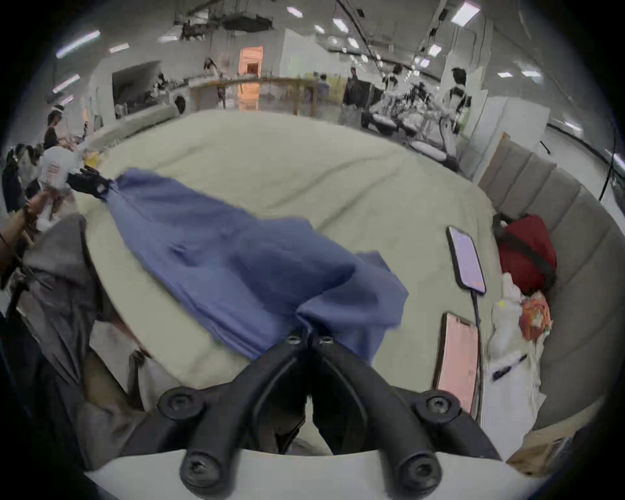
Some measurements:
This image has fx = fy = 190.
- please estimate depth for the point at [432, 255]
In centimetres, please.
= 27.4
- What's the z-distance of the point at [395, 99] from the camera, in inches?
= 95.1
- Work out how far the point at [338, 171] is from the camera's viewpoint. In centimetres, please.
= 40.9
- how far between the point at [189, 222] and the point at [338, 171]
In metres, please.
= 0.333
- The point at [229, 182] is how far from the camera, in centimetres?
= 32.0
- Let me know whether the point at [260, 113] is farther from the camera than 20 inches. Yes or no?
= yes
